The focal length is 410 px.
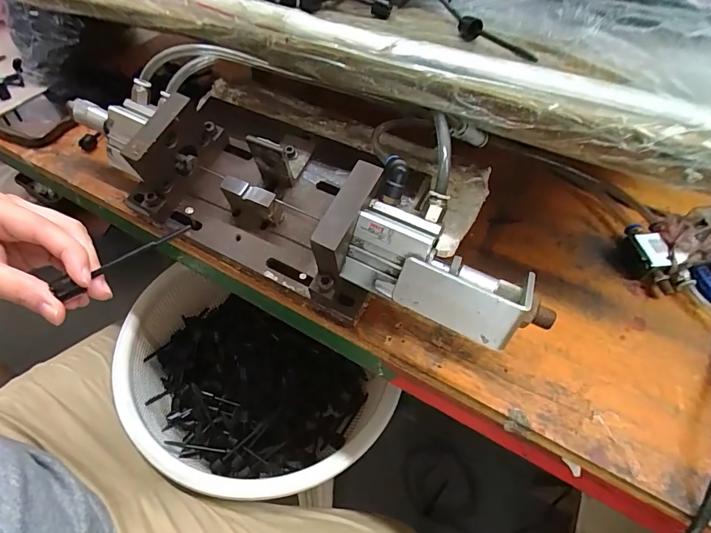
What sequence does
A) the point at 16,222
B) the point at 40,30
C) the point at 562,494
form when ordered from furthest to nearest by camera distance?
1. the point at 562,494
2. the point at 40,30
3. the point at 16,222

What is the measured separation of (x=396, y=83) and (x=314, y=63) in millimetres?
70

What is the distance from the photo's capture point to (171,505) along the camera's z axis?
0.375m

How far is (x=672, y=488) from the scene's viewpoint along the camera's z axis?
285mm

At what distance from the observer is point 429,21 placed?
14.72 inches

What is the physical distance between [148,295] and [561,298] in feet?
1.653

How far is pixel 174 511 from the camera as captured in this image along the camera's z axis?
37.2cm

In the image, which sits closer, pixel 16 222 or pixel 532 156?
pixel 16 222

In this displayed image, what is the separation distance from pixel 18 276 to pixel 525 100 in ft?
1.110

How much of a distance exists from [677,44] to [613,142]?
5.8cm

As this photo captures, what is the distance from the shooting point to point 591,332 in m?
0.351

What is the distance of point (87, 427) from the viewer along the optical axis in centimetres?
39.9

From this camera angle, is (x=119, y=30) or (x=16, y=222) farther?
(x=119, y=30)

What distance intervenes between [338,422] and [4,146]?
0.540m

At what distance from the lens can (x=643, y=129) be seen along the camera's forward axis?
275mm

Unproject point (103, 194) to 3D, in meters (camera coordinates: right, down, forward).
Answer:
(-0.264, -0.075, 0.402)

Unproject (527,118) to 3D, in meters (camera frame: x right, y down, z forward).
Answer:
(0.114, -0.100, 0.291)

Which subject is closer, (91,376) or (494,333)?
(494,333)

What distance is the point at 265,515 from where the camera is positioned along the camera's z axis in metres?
0.420

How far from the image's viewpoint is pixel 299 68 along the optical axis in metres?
0.333

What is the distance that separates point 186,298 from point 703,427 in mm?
579

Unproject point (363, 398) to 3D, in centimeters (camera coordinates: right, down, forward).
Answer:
(0.8, 18.6, 58.2)

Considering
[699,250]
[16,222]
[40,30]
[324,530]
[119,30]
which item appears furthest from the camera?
[119,30]
